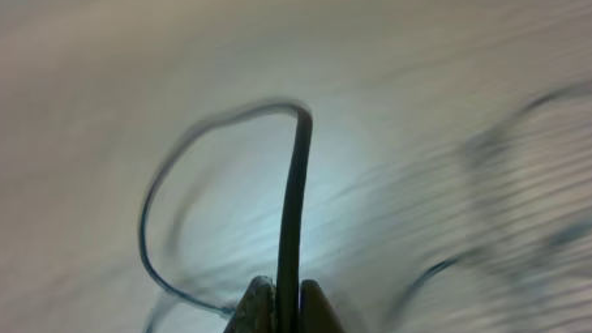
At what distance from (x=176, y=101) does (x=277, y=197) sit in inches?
5.11

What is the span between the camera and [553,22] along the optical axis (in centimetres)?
38.4

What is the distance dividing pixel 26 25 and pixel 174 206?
246 millimetres

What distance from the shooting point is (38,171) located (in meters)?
0.377

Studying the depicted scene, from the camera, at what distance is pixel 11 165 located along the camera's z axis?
38.0 cm

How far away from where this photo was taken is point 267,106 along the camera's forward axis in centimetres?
38.0

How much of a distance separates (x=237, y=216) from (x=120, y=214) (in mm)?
102

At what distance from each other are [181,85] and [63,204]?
0.482ft

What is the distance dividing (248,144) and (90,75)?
16.9cm

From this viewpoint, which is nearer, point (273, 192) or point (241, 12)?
point (273, 192)

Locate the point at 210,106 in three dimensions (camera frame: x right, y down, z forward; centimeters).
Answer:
(-7.8, -5.5, 38.3)

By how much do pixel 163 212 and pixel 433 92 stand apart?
0.259 metres

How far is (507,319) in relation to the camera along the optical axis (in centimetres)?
33.1

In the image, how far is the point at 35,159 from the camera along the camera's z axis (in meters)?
0.380

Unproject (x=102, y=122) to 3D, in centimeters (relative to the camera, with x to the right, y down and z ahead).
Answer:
(-17.8, -4.1, 38.5)

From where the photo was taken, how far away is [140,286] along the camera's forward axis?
1.151 ft

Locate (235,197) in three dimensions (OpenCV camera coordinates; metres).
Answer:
(-0.052, 0.026, 0.363)

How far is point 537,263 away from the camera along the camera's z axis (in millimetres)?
339

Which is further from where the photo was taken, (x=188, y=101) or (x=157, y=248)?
(x=188, y=101)

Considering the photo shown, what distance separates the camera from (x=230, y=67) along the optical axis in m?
0.391

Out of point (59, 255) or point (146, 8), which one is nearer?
point (59, 255)
